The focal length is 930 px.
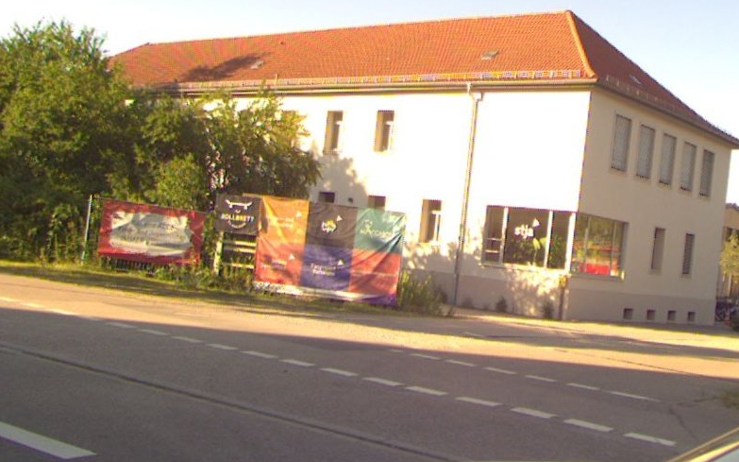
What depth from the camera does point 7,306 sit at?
1551cm

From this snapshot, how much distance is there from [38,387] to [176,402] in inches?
48.1

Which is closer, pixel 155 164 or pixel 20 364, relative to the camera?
pixel 20 364

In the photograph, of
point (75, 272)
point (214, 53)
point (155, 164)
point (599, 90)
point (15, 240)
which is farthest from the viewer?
point (214, 53)

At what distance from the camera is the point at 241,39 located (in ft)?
187

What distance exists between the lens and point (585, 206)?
33.0 metres

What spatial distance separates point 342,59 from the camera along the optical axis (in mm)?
46128

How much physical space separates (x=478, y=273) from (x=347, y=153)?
8.82 meters

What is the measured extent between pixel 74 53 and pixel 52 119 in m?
3.40

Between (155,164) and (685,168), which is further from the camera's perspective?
(685,168)

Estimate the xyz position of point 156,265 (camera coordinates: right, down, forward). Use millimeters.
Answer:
(-5658, 934, 25918)

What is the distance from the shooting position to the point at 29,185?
29.1 meters

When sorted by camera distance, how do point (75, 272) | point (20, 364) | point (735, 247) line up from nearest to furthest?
1. point (20, 364)
2. point (75, 272)
3. point (735, 247)

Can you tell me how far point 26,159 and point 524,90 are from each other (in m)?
17.3

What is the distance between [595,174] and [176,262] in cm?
1558

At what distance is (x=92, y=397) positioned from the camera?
8.62 m

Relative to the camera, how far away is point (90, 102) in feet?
97.3

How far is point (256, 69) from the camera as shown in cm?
4939

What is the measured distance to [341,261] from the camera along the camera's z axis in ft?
84.5

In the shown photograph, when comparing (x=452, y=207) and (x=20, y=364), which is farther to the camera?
(x=452, y=207)

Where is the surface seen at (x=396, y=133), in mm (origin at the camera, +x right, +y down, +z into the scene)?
(1227, -3868, 38838)

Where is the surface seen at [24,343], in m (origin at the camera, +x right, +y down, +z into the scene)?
(-4.10, 1.31, 11.69)

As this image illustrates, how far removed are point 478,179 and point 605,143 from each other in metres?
5.07
